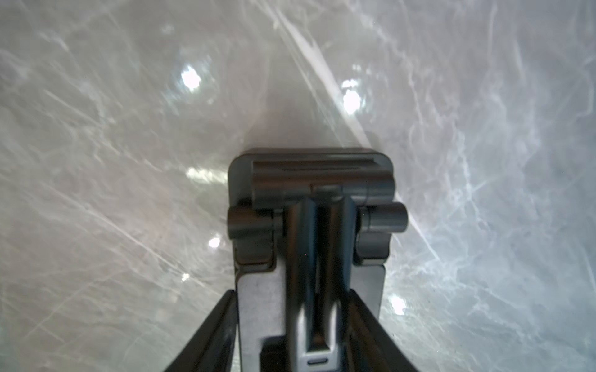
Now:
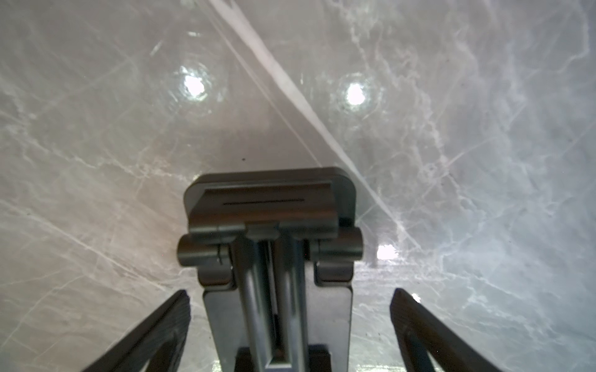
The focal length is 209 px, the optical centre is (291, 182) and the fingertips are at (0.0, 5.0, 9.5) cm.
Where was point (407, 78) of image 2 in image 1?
[448, 118]
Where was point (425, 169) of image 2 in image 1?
[452, 194]
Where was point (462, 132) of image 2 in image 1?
[487, 166]
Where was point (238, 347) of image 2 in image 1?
[265, 341]
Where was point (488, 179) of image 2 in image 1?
[502, 206]
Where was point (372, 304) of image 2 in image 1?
[391, 307]
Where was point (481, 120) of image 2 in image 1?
[503, 157]
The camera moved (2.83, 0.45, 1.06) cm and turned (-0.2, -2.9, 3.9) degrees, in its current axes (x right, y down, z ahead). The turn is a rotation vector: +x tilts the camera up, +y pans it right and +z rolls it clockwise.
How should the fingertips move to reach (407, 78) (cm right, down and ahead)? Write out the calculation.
Same point in image 1: (448, 118)
Lens distortion: small
Without the rotation = (448, 118) rotated by (0.2, 2.9, -3.9) degrees = (460, 103)
Shift in x = 460 - 407 = 53 px
Pixels from centre = 460 - 291 = 169 px
Depth = (focal length · move right - pixels from centre · move ahead) / shift = (209 · 2.83 - 169 · 1.06) / 53 = (591.47 - 179.14) / 53 = 412.33 / 53 = 7.8 cm
Right of the camera ≈ 4.3 cm
Down from the camera ≈ -3.7 cm
Offset = (right, down, depth) - fingertips = (4.3, -3.7, 7.8) - (0.0, 5.0, 9.5) = (4.3, -8.7, -1.7) cm
Is that point where the fingertips would close? no
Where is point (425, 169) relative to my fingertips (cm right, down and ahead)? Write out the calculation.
Same point in image 1: (452, 194)
Lens distortion: small
Without the rotation = (452, 194) rotated by (0.2, 2.9, -3.9) degrees = (470, 182)
Shift in x = 470 - 425 = 45 px
Pixels from centre = 470 - 291 = 179 px
Depth = (focal length · move right - pixels from centre · move ahead) / shift = (209 · 2.83 - 179 · 1.06) / 45 = (591.47 - 189.74) / 45 = 401.73 / 45 = 8.9 cm
Right of the camera = (x - centre x) · depth / focal length = (425 - 291) · 8.9 / 209 = 5.7 cm
Down from the camera = (y - centre y) · depth / focal length = (169 - 182) · 8.9 / 209 = -0.6 cm
Offset = (right, down, depth) - fingertips = (5.7, -0.6, 8.9) - (0.0, 5.0, 9.5) = (5.7, -5.6, -0.6) cm
Is that point where the fingertips would close? no
